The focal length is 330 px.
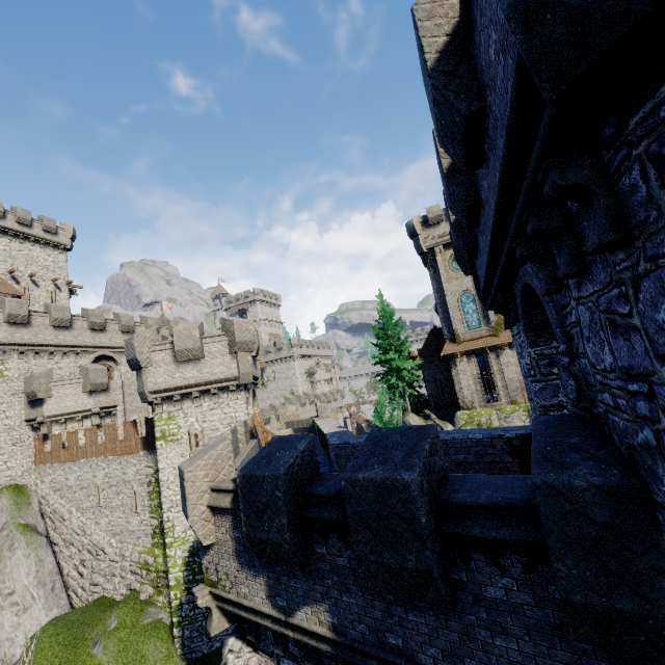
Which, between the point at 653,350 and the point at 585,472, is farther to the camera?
the point at 585,472

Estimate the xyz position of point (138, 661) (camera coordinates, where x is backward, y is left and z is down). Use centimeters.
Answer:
(-1552, 904, 1535)

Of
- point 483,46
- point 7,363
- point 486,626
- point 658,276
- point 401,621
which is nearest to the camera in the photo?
point 658,276

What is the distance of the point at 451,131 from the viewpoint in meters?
4.53

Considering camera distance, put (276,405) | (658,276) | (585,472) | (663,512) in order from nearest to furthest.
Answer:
1. (658,276)
2. (663,512)
3. (585,472)
4. (276,405)

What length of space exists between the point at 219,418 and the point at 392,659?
15037mm

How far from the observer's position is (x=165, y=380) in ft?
59.2

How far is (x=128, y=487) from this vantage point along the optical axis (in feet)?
70.0

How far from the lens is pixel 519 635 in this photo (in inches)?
172

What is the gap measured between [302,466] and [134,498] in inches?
783

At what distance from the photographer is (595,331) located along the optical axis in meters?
3.63

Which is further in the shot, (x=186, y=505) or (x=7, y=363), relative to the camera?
(x=7, y=363)

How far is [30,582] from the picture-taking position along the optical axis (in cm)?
1972

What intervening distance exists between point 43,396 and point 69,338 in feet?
21.3

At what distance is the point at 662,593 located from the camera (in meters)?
3.19

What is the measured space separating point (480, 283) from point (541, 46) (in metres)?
9.53

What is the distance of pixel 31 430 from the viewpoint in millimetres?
25656

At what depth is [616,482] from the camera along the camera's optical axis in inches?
135

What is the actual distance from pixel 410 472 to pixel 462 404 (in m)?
29.9

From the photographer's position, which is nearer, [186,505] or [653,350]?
[653,350]

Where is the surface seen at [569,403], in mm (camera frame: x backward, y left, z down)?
(-4578, -3269, 980)

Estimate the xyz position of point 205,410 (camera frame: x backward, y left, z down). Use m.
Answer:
(-18.48, 7.08, 4.36)

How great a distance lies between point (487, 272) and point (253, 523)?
7.55 metres
